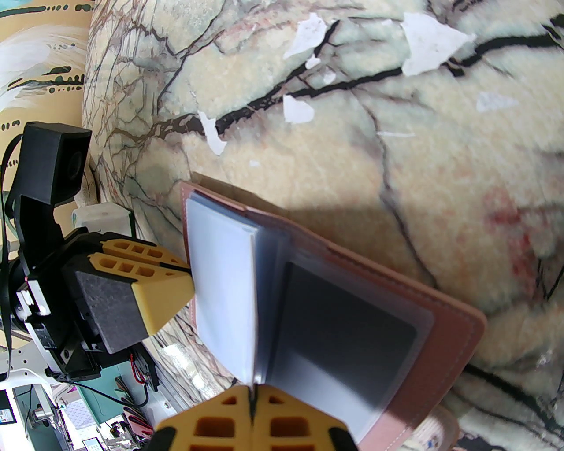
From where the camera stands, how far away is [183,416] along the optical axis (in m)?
0.06

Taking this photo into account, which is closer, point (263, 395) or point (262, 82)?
point (263, 395)

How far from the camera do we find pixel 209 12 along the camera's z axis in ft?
0.42

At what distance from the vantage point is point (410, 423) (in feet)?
0.24

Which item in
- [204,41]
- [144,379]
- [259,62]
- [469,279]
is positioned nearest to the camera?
[469,279]

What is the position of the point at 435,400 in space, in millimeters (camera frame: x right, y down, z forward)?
(56, 54, 65)

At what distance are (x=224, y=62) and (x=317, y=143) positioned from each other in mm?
69

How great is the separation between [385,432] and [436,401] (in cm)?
2.9

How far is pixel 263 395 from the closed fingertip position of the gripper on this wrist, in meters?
0.01

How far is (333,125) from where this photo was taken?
0.09m

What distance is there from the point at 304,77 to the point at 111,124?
0.28 metres

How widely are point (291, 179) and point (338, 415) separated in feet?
0.32

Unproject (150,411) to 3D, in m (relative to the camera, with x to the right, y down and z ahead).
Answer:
(-0.216, 0.382, 0.496)

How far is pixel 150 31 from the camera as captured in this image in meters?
0.19

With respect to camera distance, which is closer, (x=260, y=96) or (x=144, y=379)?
(x=260, y=96)

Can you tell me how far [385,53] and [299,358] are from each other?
11.6cm

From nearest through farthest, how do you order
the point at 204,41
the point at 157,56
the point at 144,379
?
the point at 204,41 < the point at 157,56 < the point at 144,379

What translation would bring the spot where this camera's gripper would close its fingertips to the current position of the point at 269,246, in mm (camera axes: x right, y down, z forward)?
(3, -42, 23)

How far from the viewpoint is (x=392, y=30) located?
65mm

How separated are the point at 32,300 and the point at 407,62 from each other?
194mm

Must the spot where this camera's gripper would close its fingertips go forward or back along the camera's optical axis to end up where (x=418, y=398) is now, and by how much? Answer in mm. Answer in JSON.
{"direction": "back", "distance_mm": 20}

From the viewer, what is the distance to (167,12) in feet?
0.54

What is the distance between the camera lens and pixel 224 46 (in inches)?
4.88

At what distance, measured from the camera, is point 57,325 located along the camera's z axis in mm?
132

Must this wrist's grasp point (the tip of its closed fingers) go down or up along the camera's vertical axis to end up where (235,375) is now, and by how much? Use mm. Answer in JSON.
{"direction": "down", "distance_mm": 40}

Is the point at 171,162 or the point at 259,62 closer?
the point at 259,62

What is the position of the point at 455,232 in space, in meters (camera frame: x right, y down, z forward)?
(0.055, 0.001, 0.066)
